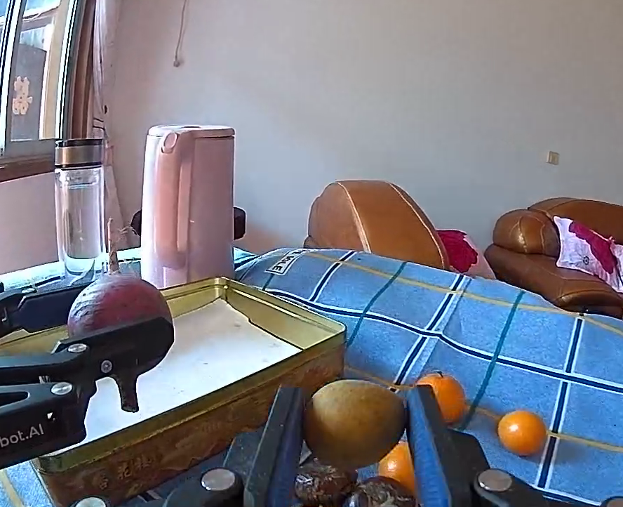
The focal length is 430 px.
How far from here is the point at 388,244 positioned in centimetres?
137.8

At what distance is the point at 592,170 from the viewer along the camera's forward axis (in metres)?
2.613

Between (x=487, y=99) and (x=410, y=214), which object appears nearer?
(x=410, y=214)

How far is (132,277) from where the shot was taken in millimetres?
187

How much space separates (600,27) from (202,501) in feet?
11.816

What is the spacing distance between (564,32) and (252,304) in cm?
311.5

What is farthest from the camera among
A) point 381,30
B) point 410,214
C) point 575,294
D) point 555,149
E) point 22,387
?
point 555,149

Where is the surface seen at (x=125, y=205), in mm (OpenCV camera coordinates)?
(-1151, -308, 2477)

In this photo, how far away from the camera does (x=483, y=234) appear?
2724 mm

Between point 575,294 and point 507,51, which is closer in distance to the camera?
point 575,294

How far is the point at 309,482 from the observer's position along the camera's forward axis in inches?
8.91

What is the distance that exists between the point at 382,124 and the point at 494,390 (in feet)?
7.835

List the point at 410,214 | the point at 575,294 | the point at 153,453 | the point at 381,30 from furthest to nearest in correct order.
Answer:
the point at 381,30
the point at 575,294
the point at 410,214
the point at 153,453

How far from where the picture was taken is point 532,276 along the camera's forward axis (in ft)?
6.850

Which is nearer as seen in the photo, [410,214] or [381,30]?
[410,214]

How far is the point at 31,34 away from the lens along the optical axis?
5.433 ft

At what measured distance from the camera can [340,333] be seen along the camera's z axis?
1.211ft

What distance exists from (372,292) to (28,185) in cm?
165.9

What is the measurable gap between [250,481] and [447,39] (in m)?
2.865

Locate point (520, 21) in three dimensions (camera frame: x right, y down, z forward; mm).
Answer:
(1363, -1615, 2371)

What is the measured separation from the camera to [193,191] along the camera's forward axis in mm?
523

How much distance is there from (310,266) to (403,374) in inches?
8.88

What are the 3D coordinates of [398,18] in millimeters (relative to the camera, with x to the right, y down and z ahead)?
(505, -1479, 2371)
